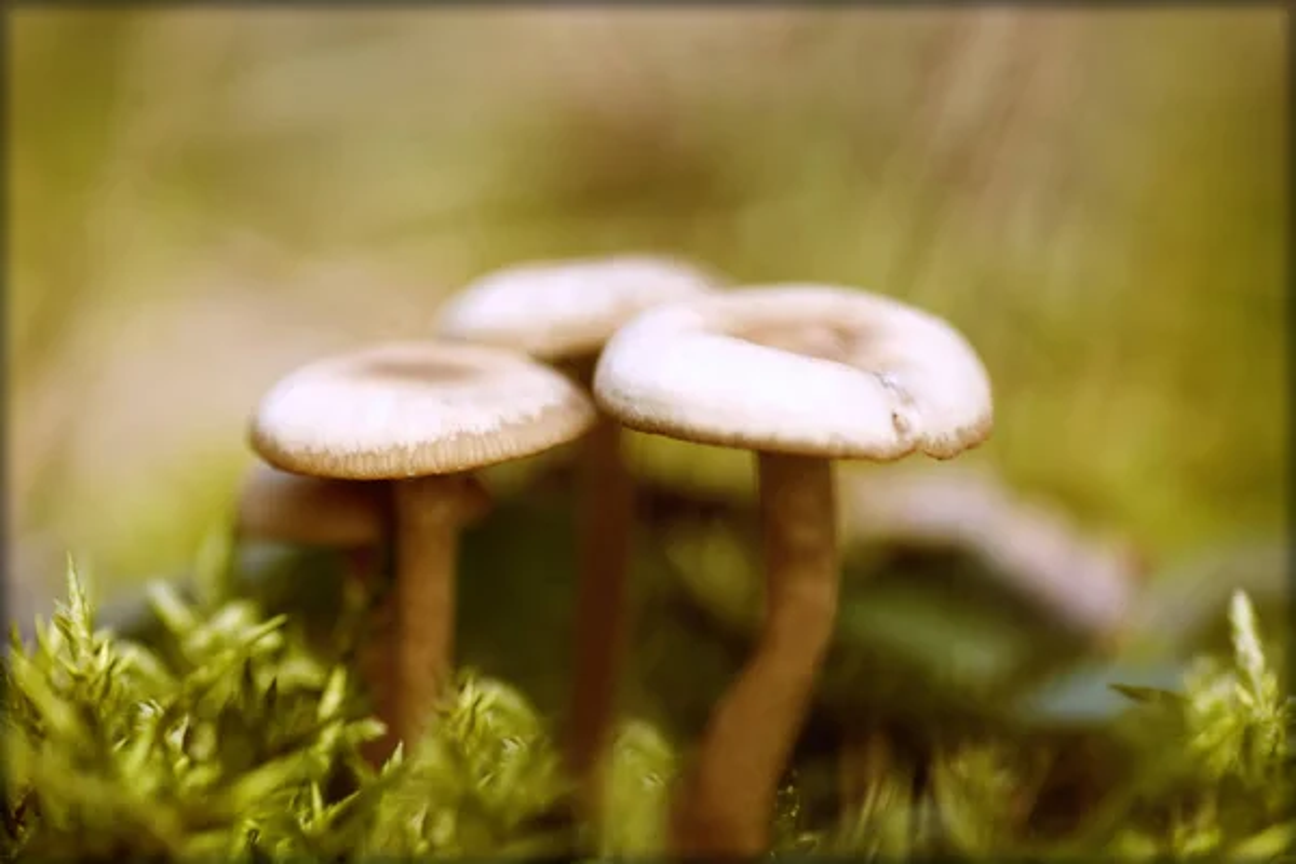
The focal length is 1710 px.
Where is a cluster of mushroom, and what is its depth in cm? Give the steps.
Pixel: (592, 392)
Edges: (249, 489), (988, 430)
Apparent size = √((988 − 249)² + (489 − 430)²) = 741 px
Physical size ≈ 6.6 cm
Depth = focal length × physical size / apparent size = 1710 × 6.6 / 741 = 15.2 cm
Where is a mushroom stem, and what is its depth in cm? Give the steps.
Pixel: (772, 670)
Edges: (720, 852), (819, 459)
Apparent size = √((819 − 720)² + (852 − 459)²) = 405 px
Physical size ≈ 3.6 cm
Depth = focal length × physical size / apparent size = 1710 × 3.6 / 405 = 15.2 cm
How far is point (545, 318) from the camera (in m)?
0.17
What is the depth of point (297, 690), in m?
0.16
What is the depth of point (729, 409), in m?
0.13
